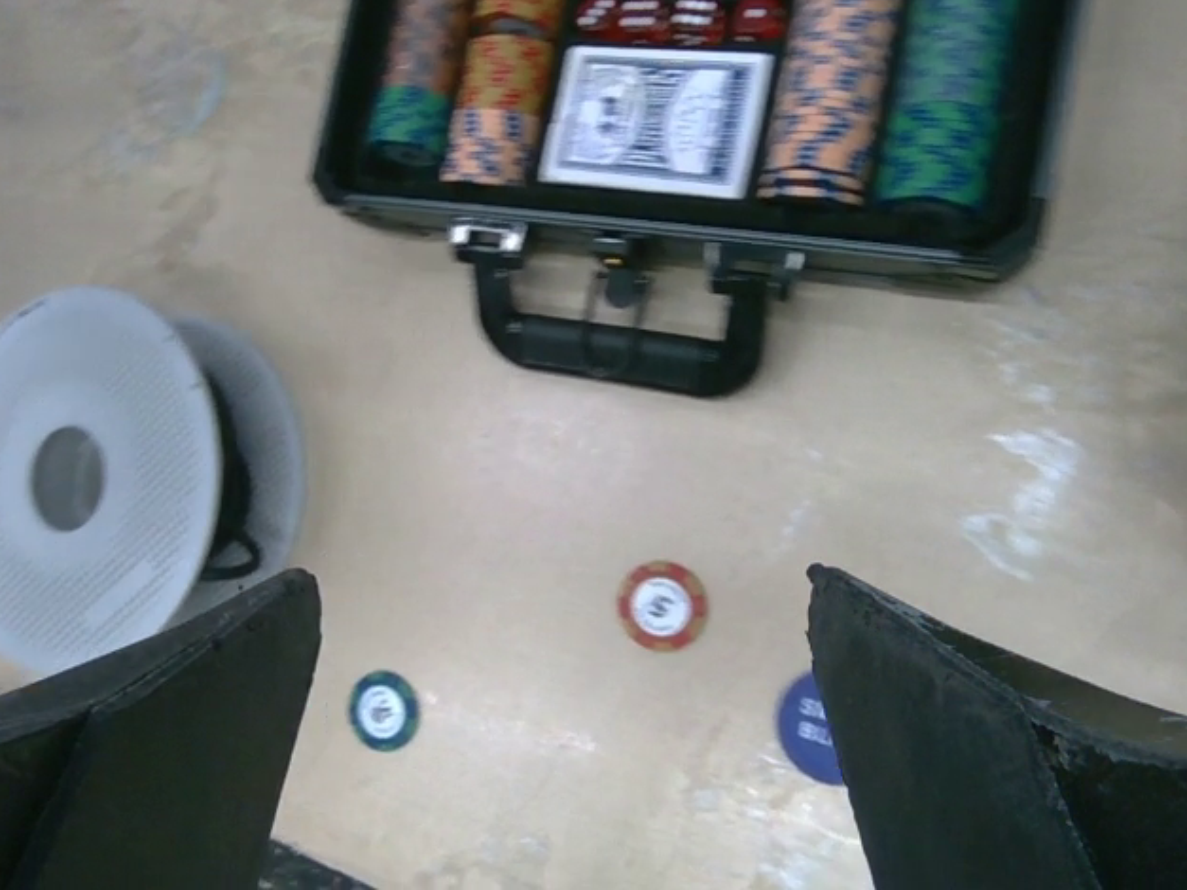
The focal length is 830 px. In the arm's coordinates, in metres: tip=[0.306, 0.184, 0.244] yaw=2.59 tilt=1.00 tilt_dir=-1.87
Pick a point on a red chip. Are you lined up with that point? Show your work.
Red chip: at (663, 606)
Spot straight below the gripper: (759, 574)
Gap right in the image ≈ -0.044 m
Gap up in the image ≈ -0.015 m
Image right, in the arm's axes = (cos(yaw), sin(yaw)) = (cos(2.59), sin(2.59)) = (-0.852, 0.524)
Image up, in the arm's axes = (-sin(yaw), cos(yaw)) = (-0.524, -0.852)
Move = gap right × image right + gap up × image up = -0.044 × (-0.852, 0.524) + (-0.015) × (-0.524, -0.852) = (0.045, -0.010) m
Target = tip + move = (0.306, 0.184) + (0.045, -0.010) = (0.351, 0.174) m
Length of the move = √(0.045² + (-0.010)²) = 0.046 m
Lined up (within 0.02 m)? 0.046 ≥ 0.02, so no
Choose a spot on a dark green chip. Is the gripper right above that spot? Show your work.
Dark green chip: at (383, 709)
Spot straight below the gripper: (759, 574)
Gap right in the image ≈ -0.191 m
Gap up in the image ≈ -0.069 m
Image right, in the arm's axes = (cos(yaw), sin(yaw)) = (cos(2.59), sin(2.59)) = (-0.852, 0.524)
Image up, in the arm's axes = (-sin(yaw), cos(yaw)) = (-0.524, -0.852)
Move = gap right × image right + gap up × image up = -0.191 × (-0.852, 0.524) + (-0.069) × (-0.524, -0.852) = (0.199, -0.041) m
Target = tip + move = (0.306, 0.184) + (0.199, -0.041) = (0.505, 0.143) m
Length of the move = √(0.199² + (-0.041)²) = 0.203 m
Lined up (within 0.02 m)? 0.203 ≥ 0.02, so no
